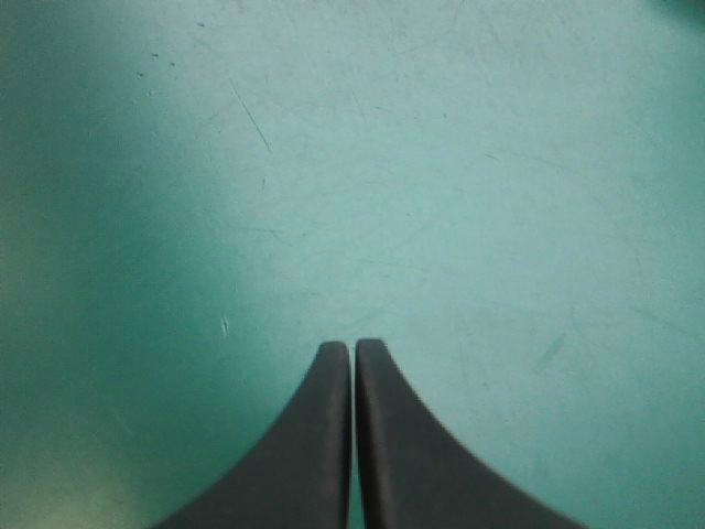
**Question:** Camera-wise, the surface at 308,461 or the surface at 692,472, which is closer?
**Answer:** The surface at 308,461 is the nearer one.

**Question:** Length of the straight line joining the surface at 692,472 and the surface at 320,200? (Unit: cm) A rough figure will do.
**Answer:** Around 20 cm.

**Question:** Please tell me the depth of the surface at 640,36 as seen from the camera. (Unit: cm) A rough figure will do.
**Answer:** Depth: 30 cm.

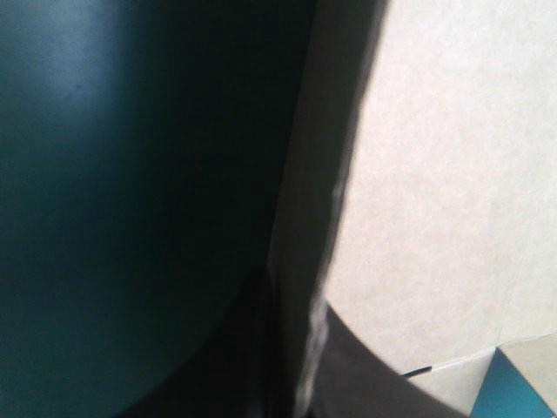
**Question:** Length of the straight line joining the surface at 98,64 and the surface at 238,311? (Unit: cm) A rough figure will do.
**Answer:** Around 7 cm.

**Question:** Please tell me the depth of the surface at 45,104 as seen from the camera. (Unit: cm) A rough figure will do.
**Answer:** Depth: 10 cm.

